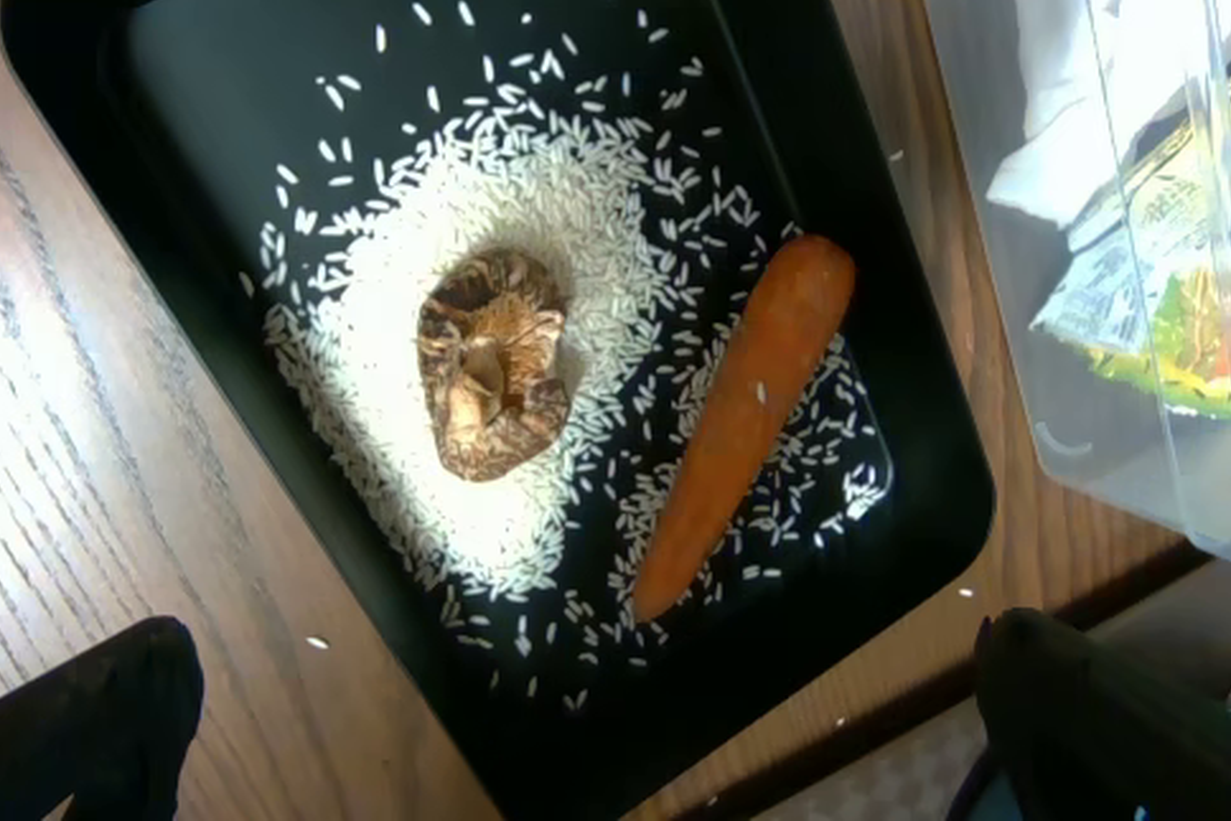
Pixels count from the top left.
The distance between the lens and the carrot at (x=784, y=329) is 0.252 m.
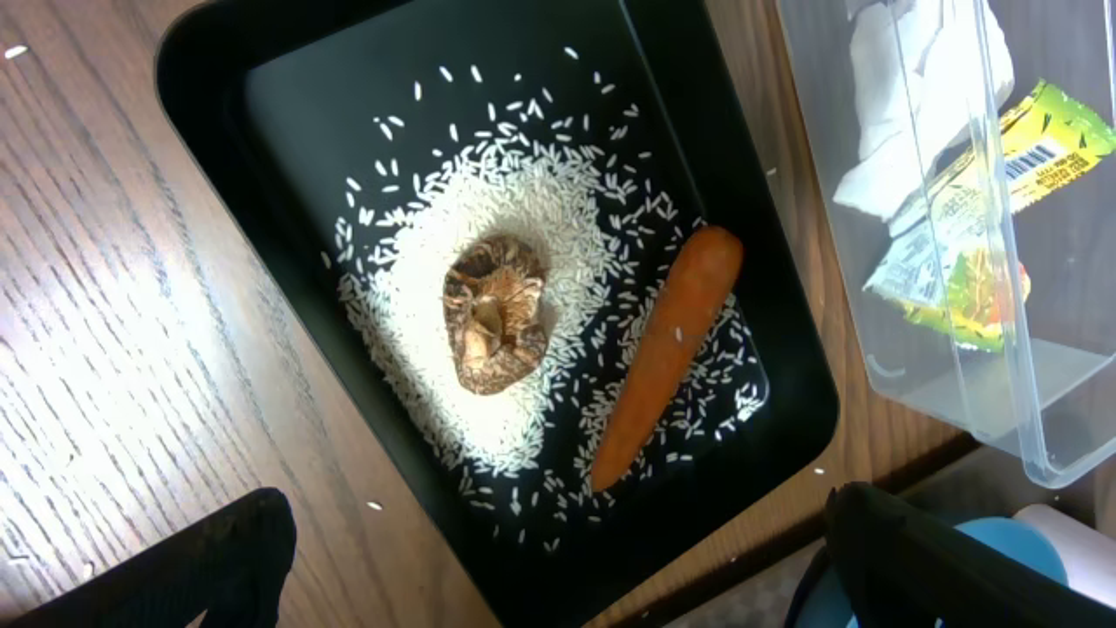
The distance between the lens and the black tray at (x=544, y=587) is 0.276 m.
